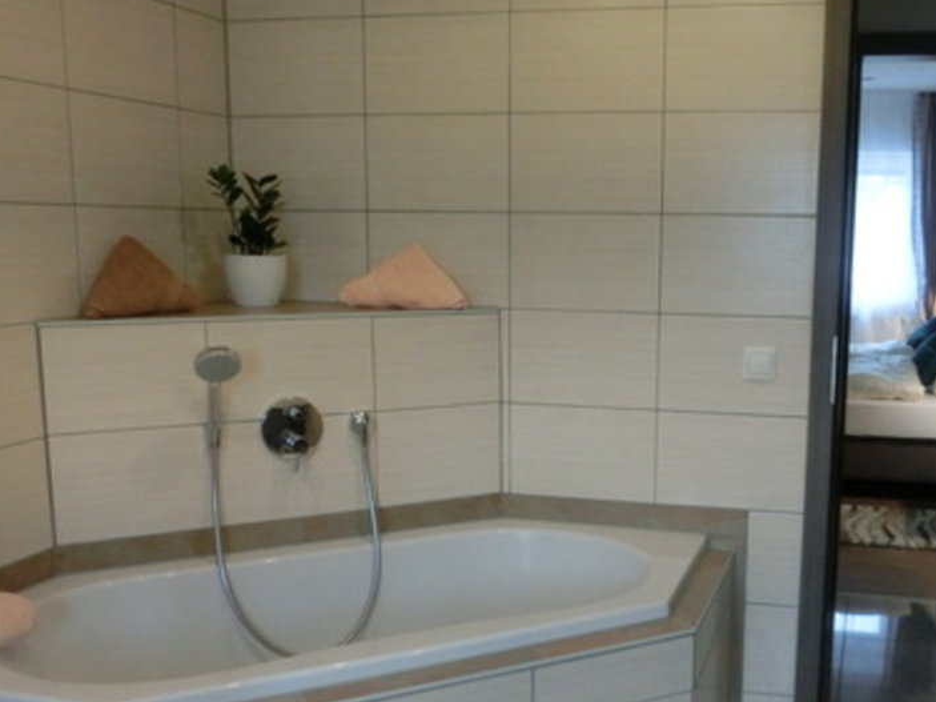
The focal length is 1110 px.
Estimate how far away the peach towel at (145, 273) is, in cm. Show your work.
Edge pixels: (83, 301), (200, 301)
True size ≈ 27.7 cm
Size in pixels = 200 − 83 = 117 px
Distance from the camera = focal length × true size ÷ size in pixels = 1110 × 27.7 ÷ 117 = 262.8 cm
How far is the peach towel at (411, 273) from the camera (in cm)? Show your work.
Edge pixels: (339, 296), (467, 296)
True size ≈ 33.6 cm
Size in pixels = 467 − 339 = 128 px
Distance from the camera = focal length × true size ÷ size in pixels = 1110 × 33.6 ÷ 128 = 291.4 cm
